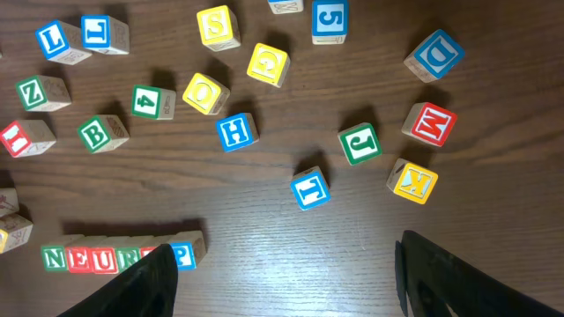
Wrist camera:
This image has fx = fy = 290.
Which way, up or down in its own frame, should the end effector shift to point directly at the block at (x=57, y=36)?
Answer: To aim directly at the block at (x=57, y=36), the end effector must shift, in its own frame, up.
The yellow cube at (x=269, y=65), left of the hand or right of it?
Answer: Left, I think.
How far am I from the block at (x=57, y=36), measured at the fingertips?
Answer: Looks like 32.6 centimetres.
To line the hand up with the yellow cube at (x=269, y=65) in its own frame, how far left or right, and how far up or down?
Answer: It's 1.0 centimetres left and 3.9 centimetres up in the gripper's frame.
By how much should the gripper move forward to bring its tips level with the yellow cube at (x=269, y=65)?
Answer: The yellow cube at (x=269, y=65): 19.6 centimetres.
